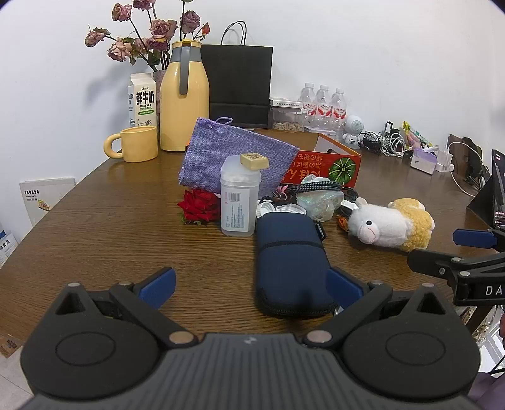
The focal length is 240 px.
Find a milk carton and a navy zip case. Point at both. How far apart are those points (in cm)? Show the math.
Milk carton: at (141, 101), depth: about 58.7 cm
Navy zip case: at (292, 258), depth: about 20.7 cm
Offset across the image: about 51.4 cm
Depth offset = 58.7 - 20.7 = 38.0 cm
Distance = sqrt(offset across the image^2 + depth offset^2) = sqrt(51.4^2 + 38.0^2) = 63.9 cm
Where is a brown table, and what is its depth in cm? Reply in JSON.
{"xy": [125, 227], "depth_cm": 27.9}
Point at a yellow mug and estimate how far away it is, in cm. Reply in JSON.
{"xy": [135, 143], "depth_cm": 49.5}
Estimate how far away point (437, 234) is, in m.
0.308
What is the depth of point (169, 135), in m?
0.575
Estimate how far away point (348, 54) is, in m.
0.722
